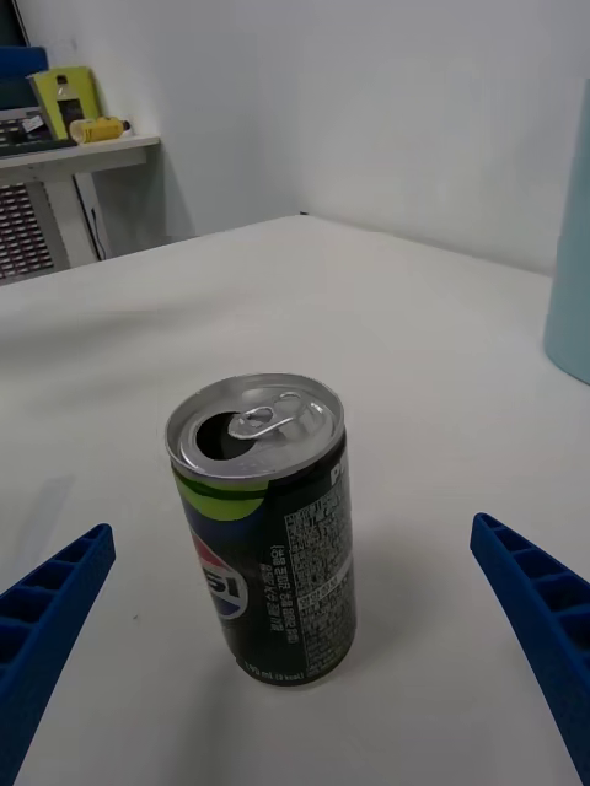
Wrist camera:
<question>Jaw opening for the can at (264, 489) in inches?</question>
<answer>1.9</answer>
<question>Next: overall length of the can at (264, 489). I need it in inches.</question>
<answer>4.4</answer>
